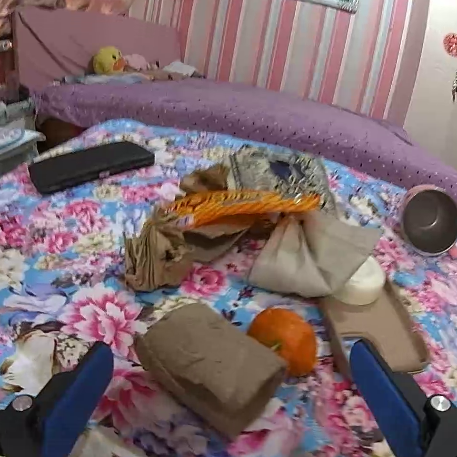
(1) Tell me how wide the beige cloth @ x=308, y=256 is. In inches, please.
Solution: 2.6 in.
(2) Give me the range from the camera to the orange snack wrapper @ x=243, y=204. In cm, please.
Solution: 21.0 cm.
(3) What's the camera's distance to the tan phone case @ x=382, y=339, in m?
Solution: 0.175 m.
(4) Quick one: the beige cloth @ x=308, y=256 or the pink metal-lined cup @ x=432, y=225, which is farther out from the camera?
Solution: The pink metal-lined cup.
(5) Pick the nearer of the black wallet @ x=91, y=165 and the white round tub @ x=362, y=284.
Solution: The white round tub.
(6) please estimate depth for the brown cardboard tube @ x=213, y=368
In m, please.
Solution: 0.106 m.
